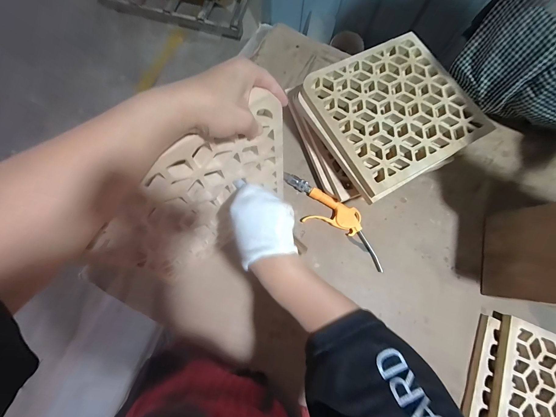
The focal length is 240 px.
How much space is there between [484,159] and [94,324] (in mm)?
1875

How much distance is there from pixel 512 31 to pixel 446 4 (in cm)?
112.7

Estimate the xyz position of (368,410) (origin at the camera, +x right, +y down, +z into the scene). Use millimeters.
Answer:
(79, 177, 210)

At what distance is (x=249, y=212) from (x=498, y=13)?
2.339 ft

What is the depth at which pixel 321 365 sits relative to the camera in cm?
24.4

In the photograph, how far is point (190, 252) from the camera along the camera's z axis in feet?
1.352

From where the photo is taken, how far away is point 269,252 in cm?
28.5

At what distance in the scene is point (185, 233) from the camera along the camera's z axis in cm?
36.3

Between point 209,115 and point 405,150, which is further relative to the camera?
point 405,150

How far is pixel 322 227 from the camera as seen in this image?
1.734 ft

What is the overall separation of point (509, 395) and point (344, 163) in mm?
542

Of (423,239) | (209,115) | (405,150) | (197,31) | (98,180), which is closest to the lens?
(98,180)

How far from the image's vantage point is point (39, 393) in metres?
1.207

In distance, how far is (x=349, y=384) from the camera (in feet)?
0.736

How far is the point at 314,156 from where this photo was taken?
1.802 ft

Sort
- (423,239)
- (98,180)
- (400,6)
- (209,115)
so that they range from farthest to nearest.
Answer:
(400,6) → (423,239) → (209,115) → (98,180)

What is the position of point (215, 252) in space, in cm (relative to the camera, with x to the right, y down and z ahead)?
(-12.9, 9.2, 50.0)

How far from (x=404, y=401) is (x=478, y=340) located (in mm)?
451

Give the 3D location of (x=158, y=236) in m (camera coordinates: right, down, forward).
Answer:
(-0.161, 0.038, 0.324)

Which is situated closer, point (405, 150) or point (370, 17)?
point (405, 150)

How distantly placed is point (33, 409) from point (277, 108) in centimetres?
185.9

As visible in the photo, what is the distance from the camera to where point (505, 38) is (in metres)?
0.529

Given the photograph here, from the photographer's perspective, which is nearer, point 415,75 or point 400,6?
point 415,75
